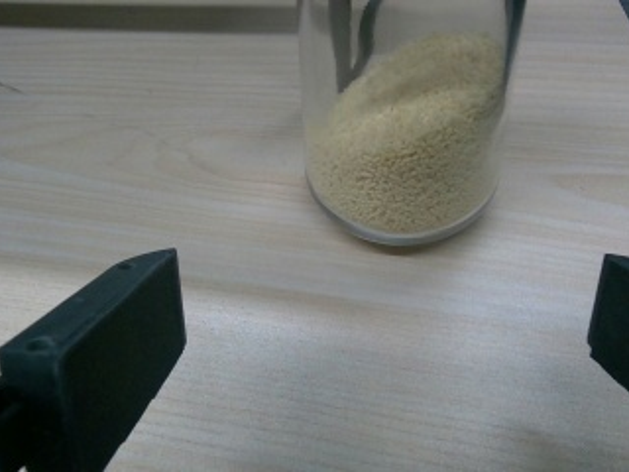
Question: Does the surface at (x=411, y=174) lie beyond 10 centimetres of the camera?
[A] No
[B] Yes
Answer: [B] Yes

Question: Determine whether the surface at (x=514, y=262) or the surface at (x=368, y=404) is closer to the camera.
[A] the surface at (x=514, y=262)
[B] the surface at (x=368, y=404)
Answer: [B] the surface at (x=368, y=404)

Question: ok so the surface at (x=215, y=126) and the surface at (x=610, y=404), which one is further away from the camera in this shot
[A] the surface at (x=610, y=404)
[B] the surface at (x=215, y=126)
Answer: [B] the surface at (x=215, y=126)

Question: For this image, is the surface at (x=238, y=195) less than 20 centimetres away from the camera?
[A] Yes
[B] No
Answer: [B] No

